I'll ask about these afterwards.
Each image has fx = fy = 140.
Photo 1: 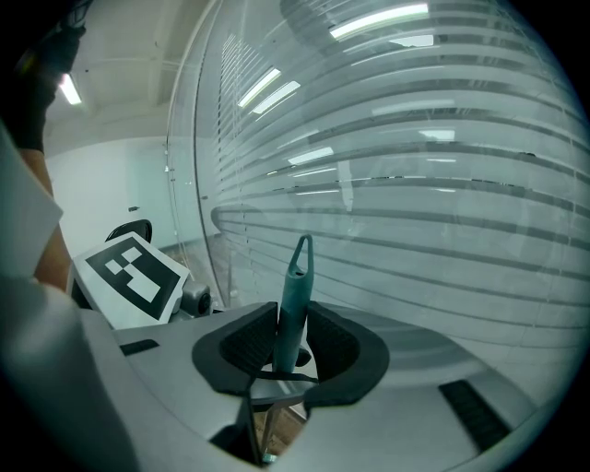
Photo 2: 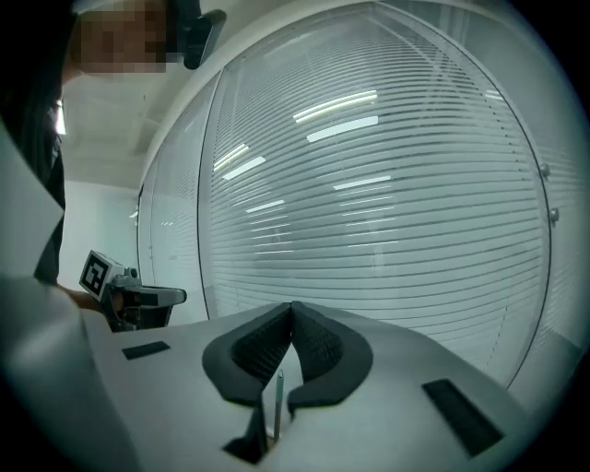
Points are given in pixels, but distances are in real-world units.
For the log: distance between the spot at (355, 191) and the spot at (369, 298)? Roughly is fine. 23 centimetres.
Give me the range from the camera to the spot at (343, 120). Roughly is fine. 27 centimetres.
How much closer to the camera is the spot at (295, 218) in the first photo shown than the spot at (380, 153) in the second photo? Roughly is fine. 9 centimetres.
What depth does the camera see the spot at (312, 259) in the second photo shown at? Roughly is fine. 32 centimetres.
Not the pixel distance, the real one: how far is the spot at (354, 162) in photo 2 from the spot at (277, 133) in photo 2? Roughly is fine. 25 centimetres.
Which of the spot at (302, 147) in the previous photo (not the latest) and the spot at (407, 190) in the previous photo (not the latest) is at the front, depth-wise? The spot at (407, 190) in the previous photo (not the latest).
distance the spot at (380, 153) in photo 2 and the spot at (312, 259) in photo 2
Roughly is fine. 28 centimetres.
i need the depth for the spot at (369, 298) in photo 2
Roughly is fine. 26 centimetres.
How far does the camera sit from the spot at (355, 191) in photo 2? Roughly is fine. 28 centimetres.
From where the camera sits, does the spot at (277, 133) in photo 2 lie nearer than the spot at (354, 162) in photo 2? No.
